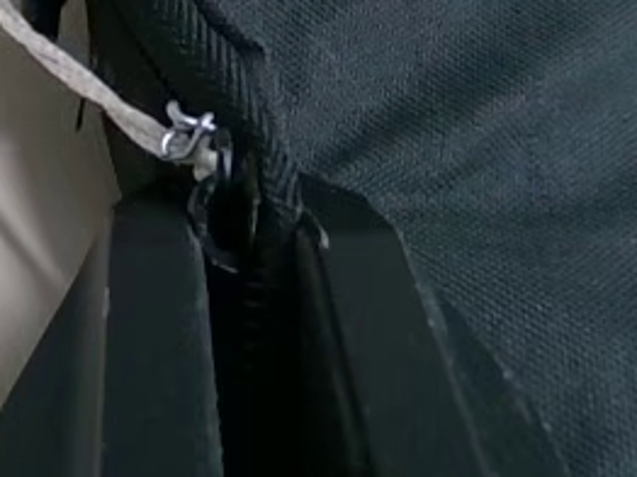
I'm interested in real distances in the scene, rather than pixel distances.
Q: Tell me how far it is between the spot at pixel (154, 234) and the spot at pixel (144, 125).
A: 1.5 cm
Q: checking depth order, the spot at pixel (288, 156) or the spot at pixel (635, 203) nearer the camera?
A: The spot at pixel (288, 156)
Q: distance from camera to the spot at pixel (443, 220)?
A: 10.9 cm
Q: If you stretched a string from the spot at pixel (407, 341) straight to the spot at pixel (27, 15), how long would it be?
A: 5.9 cm
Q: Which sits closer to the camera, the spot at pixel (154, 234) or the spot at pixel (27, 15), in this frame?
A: The spot at pixel (154, 234)
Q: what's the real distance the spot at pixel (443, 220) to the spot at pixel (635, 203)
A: 3.0 cm
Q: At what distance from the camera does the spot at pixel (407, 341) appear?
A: 7.0 cm
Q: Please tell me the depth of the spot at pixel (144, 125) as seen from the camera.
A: 8.7 cm
